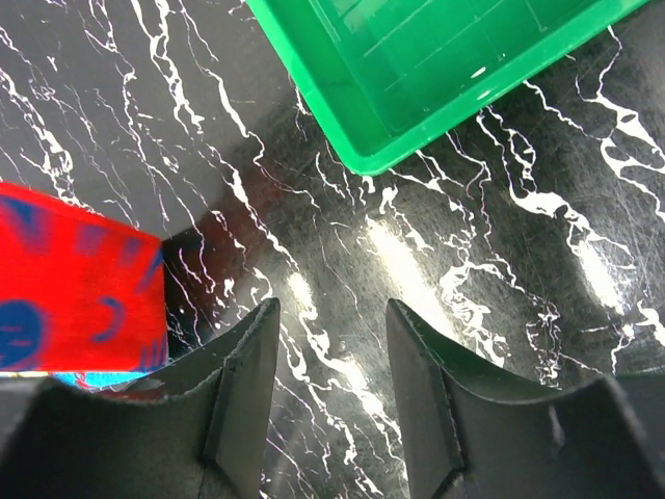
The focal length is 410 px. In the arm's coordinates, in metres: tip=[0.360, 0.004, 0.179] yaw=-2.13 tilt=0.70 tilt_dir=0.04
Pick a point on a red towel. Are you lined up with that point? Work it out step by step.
Red towel: pixel (72, 281)
Going straight down, the gripper lands at: (434, 214)
Error right in the image ≈ -0.253 m
Error up in the image ≈ -0.050 m
Image right, in the arm's axes = (cos(yaw), sin(yaw)) = (cos(-2.13), sin(-2.13)) = (-0.531, -0.848)
Image up, in the arm's axes = (-sin(yaw), cos(yaw)) = (0.848, -0.531)
Move = error right × image right + error up × image up = -0.253 × (-0.531, -0.848) + (-0.050) × (0.848, -0.531) = (0.092, 0.241) m
New position = tip + move = (0.360, 0.004) + (0.092, 0.241) = (0.452, 0.245) m
Length of the move = √(0.092² + 0.241²) = 0.258 m
Lined up (within 0.02 m)? 0.258 ≥ 0.02, so no
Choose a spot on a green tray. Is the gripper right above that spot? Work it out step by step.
Green tray: pixel (364, 158)
Going straight down, the gripper lands at: (434, 214)
Error right in the image ≈ -0.029 m
Error up in the image ≈ 0.044 m
Image right, in the arm's axes = (cos(yaw), sin(yaw)) = (cos(-2.13), sin(-2.13)) = (-0.531, -0.848)
Image up, in the arm's axes = (-sin(yaw), cos(yaw)) = (0.848, -0.531)
Move = error right × image right + error up × image up = -0.029 × (-0.531, -0.848) + 0.044 × (0.848, -0.531) = (0.053, 0.001) m
New position = tip + move = (0.360, 0.004) + (0.053, 0.001) = (0.413, 0.005) m
Length of the move = √(0.053² + 0.001²) = 0.053 m
Lined up (within 0.02 m)? 0.053 ≥ 0.02, so no
